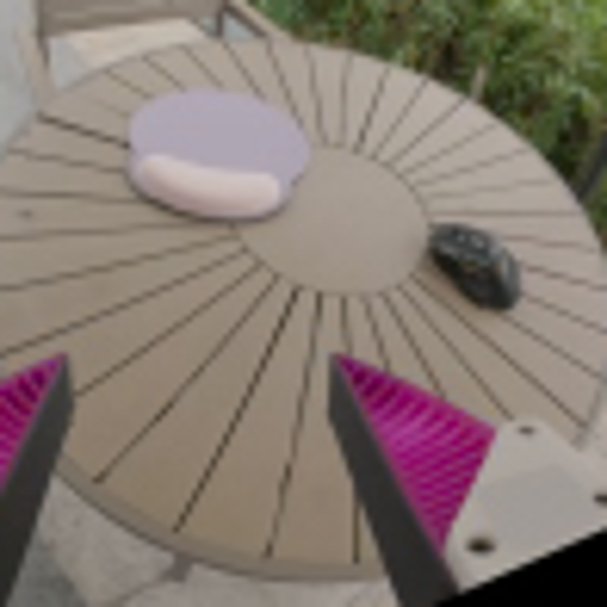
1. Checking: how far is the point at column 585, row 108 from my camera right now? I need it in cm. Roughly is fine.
159
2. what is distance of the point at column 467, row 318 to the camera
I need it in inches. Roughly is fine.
23
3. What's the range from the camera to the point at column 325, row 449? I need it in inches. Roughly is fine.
19
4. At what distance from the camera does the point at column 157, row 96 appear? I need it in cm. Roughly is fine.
70
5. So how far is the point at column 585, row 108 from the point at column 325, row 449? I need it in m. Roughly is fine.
1.64
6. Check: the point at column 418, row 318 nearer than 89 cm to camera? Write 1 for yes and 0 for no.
1
